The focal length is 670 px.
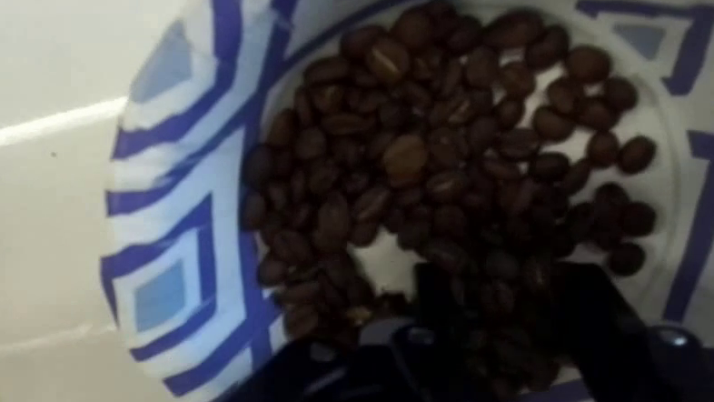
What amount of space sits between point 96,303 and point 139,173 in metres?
0.071

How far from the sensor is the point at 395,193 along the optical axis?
155mm

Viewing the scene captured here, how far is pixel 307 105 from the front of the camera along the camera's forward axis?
0.146 meters

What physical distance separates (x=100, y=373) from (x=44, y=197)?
2.14 inches

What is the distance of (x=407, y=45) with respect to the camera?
143 millimetres

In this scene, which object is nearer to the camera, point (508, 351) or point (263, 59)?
point (263, 59)

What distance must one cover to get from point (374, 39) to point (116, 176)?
59mm

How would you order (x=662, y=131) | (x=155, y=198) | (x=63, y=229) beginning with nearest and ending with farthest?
(x=155, y=198) < (x=662, y=131) < (x=63, y=229)

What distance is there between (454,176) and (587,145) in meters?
0.032

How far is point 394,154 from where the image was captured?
0.490 feet

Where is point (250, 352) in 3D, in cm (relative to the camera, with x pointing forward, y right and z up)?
(15.5, -2.5, -3.6)

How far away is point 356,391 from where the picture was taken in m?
0.117

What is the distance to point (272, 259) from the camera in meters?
0.161

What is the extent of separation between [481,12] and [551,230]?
0.179 ft

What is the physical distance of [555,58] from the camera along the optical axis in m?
0.146

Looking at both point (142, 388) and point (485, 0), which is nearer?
point (485, 0)

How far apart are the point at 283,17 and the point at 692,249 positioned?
0.111 metres

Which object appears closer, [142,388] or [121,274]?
[121,274]

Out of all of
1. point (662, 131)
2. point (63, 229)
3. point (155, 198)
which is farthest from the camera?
point (63, 229)

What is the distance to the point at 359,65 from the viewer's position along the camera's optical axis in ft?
0.478

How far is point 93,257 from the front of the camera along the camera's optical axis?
0.176m

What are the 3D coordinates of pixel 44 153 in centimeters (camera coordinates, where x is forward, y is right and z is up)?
(16.6, -7.6, 1.1)

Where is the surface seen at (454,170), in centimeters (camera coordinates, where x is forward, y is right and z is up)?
(15.3, 2.2, 0.7)
